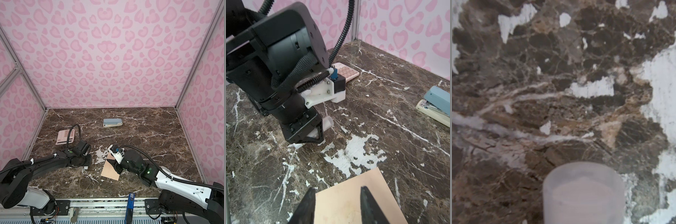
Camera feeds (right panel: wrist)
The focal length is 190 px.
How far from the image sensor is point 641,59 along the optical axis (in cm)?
10.2

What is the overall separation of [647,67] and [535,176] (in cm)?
8.3

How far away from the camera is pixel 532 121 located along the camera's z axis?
0.100 m

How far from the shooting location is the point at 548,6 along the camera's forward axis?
9.8 cm

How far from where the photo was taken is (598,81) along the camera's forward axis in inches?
3.96

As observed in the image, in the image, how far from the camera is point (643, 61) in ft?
0.333

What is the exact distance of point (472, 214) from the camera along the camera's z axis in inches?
3.93

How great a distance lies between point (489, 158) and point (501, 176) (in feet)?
0.035

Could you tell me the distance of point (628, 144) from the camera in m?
0.103

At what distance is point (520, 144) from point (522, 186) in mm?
21

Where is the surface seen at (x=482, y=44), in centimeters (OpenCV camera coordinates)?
(-3.8, -2.9, 9.7)

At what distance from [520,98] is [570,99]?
0.99 inches

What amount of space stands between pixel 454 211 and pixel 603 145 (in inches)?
3.30

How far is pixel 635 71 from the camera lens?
10.2 centimetres

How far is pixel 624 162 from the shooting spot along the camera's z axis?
10.3 cm

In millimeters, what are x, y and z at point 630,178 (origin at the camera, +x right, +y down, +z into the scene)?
(39, 36, 104)

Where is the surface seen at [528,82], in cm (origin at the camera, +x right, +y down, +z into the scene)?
(-1.7, -1.4, 9.9)

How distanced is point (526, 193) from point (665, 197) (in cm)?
8.2
